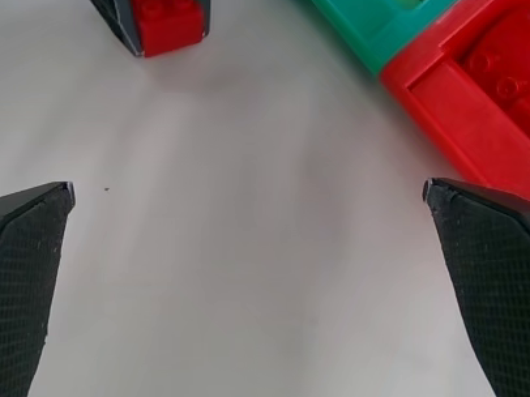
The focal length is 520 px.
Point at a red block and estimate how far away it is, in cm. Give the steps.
Position in the image: (170, 15)
Edges: (137, 22), (199, 6)
Span in the image = √((199 − 137)² + (22 − 6)²) = 64 px
Actual span ≈ 3.3 cm
Depth = focal length × actual span ÷ span in the image = 520 × 3.3 ÷ 64 = 26.8 cm
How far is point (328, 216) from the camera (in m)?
0.223
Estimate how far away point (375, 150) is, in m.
0.249
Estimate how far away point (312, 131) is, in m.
0.253
